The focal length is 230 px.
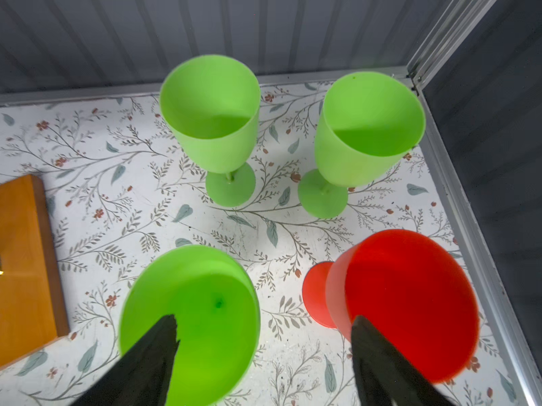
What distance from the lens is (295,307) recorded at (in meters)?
0.29

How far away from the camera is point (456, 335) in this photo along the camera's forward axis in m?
0.15

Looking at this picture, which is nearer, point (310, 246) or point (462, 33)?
point (310, 246)

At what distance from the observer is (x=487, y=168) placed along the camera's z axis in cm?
36.5

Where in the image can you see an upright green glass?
[197, 310]

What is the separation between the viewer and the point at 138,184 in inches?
13.15

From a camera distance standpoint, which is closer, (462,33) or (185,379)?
(185,379)

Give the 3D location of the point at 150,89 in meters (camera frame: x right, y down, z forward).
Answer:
(-0.211, -0.186, 0.391)

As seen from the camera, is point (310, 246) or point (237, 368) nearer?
point (237, 368)

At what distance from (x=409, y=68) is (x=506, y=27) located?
14.9 cm

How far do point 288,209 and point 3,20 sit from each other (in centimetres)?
45.8

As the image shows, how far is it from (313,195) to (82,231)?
0.33 metres

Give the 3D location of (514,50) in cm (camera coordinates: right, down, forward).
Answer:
(32.9, -19.1, 31.2)

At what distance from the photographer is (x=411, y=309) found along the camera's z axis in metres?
0.18

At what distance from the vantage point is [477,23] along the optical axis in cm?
35.5

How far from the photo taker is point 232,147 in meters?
0.19

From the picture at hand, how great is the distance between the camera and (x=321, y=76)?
42.1cm

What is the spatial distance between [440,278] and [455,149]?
36.0 centimetres

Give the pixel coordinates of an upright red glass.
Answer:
(404, 303)
